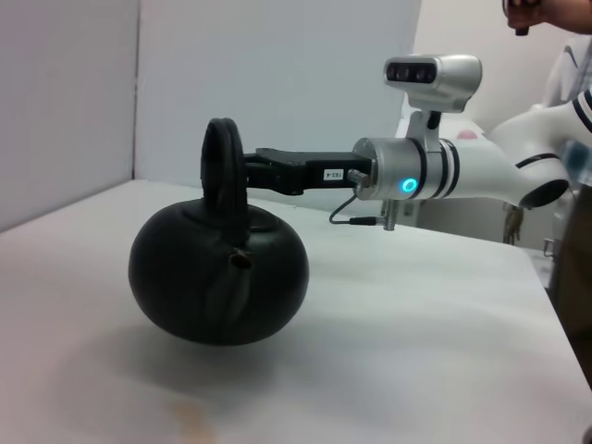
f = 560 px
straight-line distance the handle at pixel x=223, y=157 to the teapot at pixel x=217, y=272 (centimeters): 7.4
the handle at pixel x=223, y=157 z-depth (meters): 0.361
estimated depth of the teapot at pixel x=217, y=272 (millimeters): 351
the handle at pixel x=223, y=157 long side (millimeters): 73
